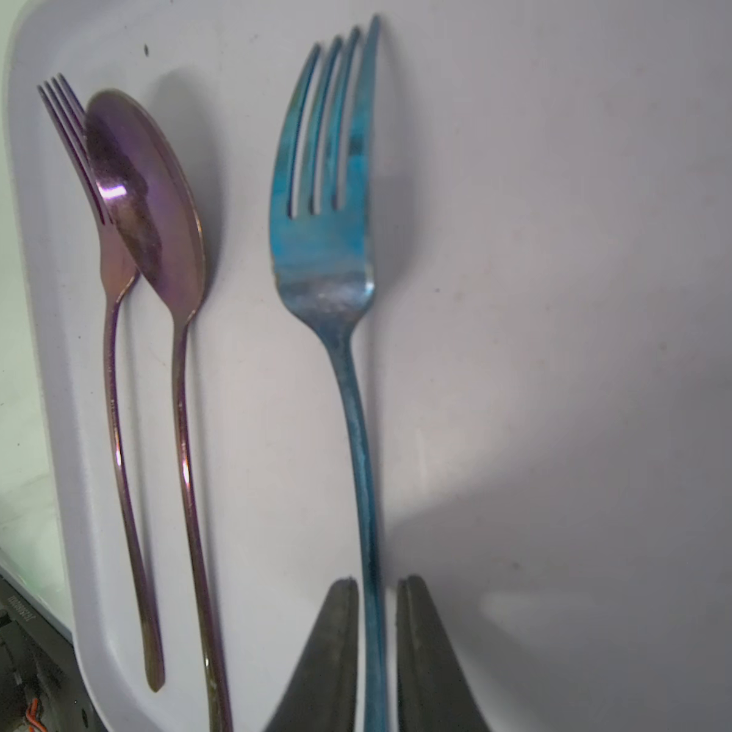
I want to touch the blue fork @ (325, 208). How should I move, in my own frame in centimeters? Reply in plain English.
Approximately 1.2cm left, 7.8cm up and 1.9cm forward.
